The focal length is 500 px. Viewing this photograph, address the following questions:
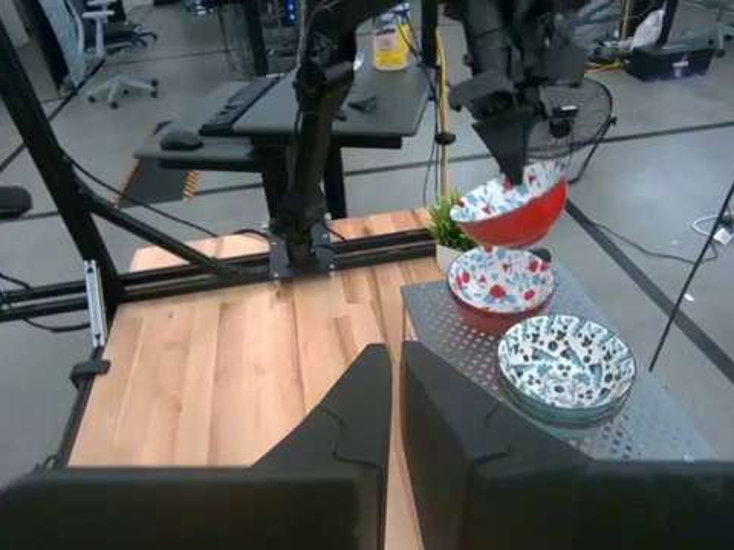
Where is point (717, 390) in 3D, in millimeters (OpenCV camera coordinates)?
(1203, 397, 1733)

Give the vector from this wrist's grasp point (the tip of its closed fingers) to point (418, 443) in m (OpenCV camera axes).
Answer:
(0.003, 0.010, -0.022)

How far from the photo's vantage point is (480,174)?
300.1cm

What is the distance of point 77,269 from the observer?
240.4 centimetres

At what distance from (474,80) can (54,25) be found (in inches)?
193.34

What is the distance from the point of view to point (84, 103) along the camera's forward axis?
442.4 cm

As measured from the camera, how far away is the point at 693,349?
1.89 m

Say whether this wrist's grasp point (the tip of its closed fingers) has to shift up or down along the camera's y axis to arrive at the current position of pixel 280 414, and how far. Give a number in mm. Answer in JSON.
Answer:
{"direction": "down", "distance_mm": 183}

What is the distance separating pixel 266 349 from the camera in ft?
2.67

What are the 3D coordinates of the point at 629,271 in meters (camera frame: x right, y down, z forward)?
(1.170, -0.016, 2.254)

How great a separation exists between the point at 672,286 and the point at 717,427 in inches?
28.10

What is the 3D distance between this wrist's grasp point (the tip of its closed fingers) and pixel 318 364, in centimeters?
69.3

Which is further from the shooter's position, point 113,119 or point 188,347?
point 113,119

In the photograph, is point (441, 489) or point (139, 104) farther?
point (139, 104)

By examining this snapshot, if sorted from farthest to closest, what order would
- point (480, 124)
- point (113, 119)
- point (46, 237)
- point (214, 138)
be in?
point (113, 119), point (46, 237), point (214, 138), point (480, 124)

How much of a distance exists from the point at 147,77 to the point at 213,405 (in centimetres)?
490.4

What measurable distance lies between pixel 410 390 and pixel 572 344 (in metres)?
0.46

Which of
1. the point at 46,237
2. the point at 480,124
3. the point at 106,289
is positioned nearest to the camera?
the point at 480,124

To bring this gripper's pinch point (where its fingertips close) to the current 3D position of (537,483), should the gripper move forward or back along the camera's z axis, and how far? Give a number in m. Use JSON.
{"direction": "back", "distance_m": 0.062}

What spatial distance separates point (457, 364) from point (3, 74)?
72.7 centimetres

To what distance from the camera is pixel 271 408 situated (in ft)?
2.37

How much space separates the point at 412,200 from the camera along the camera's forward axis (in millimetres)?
2805

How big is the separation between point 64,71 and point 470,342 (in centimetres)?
539.3

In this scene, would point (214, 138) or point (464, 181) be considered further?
point (464, 181)

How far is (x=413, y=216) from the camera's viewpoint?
111.0cm

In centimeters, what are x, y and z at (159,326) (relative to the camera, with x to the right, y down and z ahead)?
(-37.0, 9.2, 86.9)

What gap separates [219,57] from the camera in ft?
16.39
